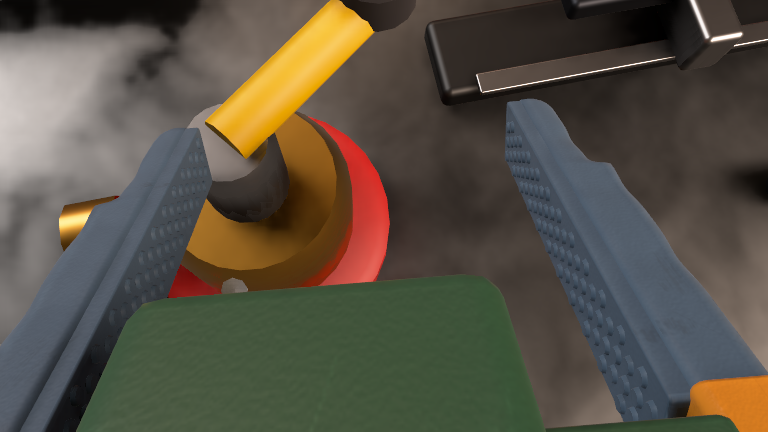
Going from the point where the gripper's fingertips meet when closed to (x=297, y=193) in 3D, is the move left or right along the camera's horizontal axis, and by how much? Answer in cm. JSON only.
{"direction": "left", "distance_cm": 2.2}

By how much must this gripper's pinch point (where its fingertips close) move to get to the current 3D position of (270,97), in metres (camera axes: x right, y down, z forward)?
(-0.024, -0.013, 0.004)

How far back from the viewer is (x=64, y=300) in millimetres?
103

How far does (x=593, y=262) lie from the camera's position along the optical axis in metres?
0.104

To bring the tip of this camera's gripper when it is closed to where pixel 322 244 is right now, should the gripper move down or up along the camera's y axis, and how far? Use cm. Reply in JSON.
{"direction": "down", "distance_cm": 3.0}

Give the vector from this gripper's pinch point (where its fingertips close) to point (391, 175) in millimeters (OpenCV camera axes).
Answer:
(11, 2, 108)

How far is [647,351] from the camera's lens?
3.36 inches

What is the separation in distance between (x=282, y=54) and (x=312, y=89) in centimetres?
1.3

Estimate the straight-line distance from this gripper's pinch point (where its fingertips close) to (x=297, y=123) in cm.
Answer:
5.5

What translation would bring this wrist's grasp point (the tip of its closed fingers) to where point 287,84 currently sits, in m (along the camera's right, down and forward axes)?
(-0.019, -0.017, 0.006)

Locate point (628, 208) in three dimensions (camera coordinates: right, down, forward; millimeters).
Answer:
(45, -1, 114)

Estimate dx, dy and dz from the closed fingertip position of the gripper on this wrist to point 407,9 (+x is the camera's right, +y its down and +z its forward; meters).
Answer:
(0.015, -0.041, 0.015)

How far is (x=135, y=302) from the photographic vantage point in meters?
0.112

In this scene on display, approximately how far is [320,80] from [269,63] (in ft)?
0.050

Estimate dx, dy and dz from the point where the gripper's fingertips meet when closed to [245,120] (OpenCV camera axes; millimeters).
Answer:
(-30, -6, 2)

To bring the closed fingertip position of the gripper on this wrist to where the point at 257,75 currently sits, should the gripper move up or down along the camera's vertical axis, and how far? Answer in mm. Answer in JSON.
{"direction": "up", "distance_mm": 20}

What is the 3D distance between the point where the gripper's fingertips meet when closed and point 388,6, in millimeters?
41

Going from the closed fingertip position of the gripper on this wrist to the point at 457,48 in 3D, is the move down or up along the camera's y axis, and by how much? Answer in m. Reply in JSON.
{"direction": "up", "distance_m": 0.056}

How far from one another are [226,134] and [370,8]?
5.4 centimetres

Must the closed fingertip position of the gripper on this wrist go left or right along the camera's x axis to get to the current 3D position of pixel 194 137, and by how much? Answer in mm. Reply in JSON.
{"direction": "left", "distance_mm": 41}
